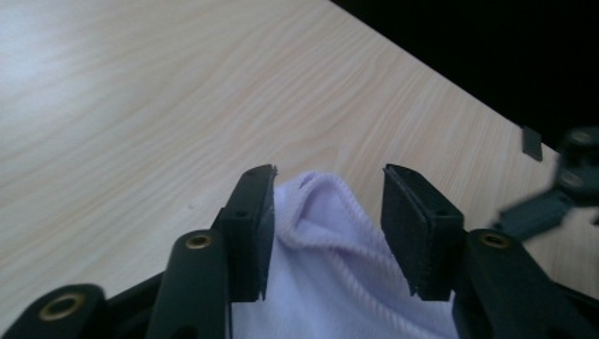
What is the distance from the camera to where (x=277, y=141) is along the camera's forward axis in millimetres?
225

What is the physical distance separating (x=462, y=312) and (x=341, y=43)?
30.5cm

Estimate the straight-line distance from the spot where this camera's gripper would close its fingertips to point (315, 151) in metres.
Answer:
0.118

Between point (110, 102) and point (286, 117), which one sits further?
point (286, 117)

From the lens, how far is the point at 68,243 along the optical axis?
0.150 metres

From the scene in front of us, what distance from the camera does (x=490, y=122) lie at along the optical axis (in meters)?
0.321

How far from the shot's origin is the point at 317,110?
255 millimetres

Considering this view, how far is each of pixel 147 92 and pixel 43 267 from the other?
0.125 meters

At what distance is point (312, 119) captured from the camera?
0.248 m

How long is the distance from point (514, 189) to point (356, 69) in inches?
7.17

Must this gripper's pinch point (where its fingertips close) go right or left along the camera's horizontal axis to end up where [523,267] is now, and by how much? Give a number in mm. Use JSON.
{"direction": "right", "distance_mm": 34}

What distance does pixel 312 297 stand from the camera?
150 mm

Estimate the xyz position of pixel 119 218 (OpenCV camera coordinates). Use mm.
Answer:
(-97, 26, 164)

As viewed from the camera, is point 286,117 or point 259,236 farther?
point 286,117

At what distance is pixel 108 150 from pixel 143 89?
0.181 feet

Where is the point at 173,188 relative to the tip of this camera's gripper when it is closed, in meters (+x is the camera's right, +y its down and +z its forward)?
(-0.085, 0.004, 0.068)

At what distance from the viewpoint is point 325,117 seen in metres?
0.254

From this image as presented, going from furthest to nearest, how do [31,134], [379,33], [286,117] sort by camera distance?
[379,33] > [286,117] > [31,134]

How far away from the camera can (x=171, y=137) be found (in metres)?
0.201

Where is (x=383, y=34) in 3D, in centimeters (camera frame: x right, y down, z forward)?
(10.8, -17.4, 39.2)

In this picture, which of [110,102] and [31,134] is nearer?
[31,134]

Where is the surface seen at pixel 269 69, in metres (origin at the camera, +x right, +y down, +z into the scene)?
(-0.027, -0.087, 0.266)

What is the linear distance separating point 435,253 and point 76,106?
0.721 feet

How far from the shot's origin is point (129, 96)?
0.209 m

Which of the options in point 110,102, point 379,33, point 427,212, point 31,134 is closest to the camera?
point 427,212

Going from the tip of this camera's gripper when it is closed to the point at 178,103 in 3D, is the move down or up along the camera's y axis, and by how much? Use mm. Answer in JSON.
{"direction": "up", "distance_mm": 54}

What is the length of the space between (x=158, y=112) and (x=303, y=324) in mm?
162
